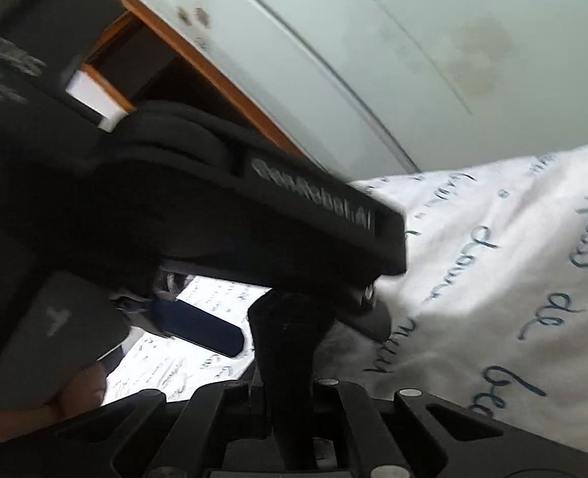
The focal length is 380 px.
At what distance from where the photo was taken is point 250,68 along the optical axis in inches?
39.27

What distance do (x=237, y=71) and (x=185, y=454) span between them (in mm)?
1249

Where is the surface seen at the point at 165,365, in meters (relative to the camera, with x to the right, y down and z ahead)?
(-0.126, 0.121, 0.338)

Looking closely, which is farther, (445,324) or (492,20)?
(492,20)

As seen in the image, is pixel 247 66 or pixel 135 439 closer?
pixel 135 439

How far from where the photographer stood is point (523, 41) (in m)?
0.264

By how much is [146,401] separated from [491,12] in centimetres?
38.1

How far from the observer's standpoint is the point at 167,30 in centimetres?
129.4

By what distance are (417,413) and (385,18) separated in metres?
0.453

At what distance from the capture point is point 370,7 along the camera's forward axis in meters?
0.394

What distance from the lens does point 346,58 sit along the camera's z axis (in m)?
0.546

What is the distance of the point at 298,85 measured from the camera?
824 millimetres

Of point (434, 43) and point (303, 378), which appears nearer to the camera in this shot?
point (303, 378)

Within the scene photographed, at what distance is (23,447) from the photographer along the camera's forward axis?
0.050 m

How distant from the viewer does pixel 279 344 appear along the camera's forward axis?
0.084 m

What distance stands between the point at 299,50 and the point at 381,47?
0.810 ft

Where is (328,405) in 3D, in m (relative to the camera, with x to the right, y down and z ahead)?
(0.009, 0.041, 0.086)
